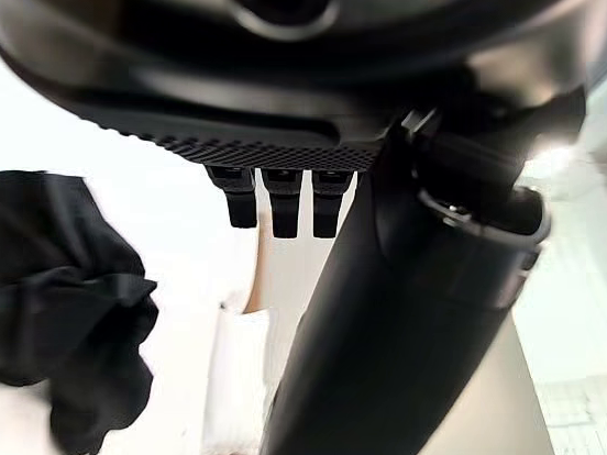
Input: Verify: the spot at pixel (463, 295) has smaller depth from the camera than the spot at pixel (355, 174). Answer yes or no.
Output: Yes
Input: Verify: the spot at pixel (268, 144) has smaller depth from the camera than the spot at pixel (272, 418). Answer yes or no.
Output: Yes
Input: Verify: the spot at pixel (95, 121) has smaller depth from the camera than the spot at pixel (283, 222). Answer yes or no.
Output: Yes
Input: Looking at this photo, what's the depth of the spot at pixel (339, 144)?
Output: 70 mm
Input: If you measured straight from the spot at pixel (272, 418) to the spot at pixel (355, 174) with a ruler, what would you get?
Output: 760 mm
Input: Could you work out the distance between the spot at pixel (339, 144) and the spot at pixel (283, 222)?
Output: 96 mm
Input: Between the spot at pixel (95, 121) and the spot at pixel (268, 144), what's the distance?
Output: 32 mm
